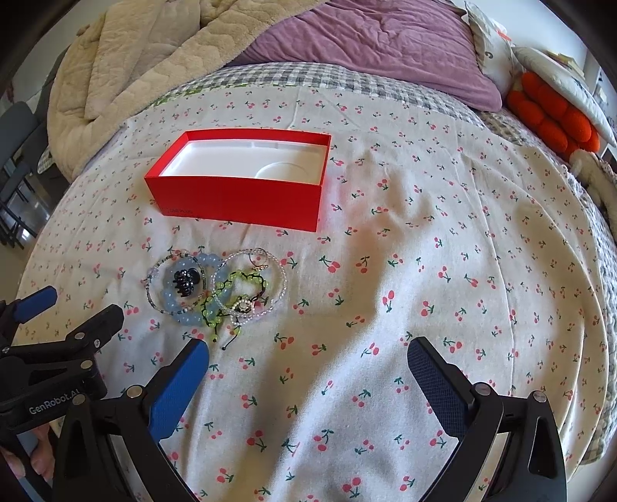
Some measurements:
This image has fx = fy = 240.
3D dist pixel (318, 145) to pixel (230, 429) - 27.2 cm.
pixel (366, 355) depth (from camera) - 16.6 cm.
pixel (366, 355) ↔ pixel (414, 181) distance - 21.2 cm.
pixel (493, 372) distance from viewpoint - 15.2 cm.
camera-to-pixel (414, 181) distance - 25.5 cm.
